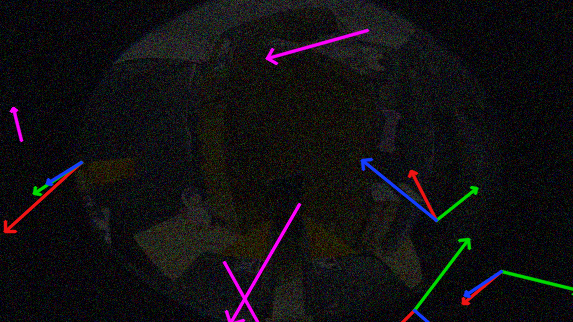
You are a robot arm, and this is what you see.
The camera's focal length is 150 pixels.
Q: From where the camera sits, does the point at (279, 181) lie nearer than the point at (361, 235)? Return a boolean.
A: true
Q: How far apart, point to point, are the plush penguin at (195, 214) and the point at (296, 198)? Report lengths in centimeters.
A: 63.9
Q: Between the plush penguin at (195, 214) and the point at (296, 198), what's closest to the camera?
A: point at (296, 198)
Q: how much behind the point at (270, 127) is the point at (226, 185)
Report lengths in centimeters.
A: 31.5
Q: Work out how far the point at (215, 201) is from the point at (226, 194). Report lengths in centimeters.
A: 9.1
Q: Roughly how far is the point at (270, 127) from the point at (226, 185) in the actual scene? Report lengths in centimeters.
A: 38.7
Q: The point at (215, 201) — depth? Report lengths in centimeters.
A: 50.9
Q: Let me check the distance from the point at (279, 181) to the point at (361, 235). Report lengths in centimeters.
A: 40.9
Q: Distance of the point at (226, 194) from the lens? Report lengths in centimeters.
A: 47.0
